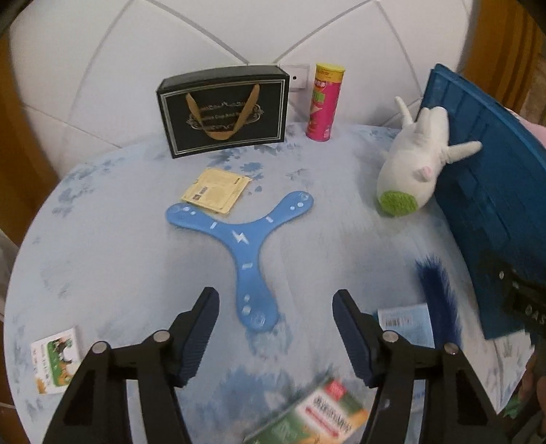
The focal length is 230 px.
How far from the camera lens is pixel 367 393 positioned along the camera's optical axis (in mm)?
219

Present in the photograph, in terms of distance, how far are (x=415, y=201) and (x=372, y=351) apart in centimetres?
34.2

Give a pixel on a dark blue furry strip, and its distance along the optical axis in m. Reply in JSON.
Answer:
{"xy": [438, 298], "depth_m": 0.305}

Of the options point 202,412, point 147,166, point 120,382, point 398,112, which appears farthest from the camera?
point 398,112

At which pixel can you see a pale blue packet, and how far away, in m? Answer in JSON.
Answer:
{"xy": [407, 323], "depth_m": 0.263}

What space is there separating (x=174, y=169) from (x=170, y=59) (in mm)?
296

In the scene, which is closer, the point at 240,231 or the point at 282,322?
the point at 282,322

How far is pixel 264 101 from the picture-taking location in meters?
0.447

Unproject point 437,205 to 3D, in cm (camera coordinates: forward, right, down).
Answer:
(45.1, 41.0, -4.8)

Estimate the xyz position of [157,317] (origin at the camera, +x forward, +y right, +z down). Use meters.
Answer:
(0.276, -0.170, 0.137)

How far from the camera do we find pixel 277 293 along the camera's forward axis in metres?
0.313

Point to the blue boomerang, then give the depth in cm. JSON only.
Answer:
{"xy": [243, 239], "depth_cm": 35.8}

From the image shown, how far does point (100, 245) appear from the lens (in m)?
0.341

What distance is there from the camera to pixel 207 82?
0.377 metres

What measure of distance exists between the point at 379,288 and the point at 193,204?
361mm

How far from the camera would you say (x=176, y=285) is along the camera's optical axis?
310mm

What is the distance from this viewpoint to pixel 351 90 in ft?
1.926

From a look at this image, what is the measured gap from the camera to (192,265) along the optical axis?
0.333 metres

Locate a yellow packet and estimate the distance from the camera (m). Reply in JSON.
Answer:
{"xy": [216, 190], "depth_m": 0.419}

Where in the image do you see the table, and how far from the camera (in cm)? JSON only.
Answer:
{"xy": [128, 250], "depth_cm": 33.9}

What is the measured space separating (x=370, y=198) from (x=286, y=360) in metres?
0.353

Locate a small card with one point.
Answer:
(55,360)

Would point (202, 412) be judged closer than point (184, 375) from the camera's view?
No
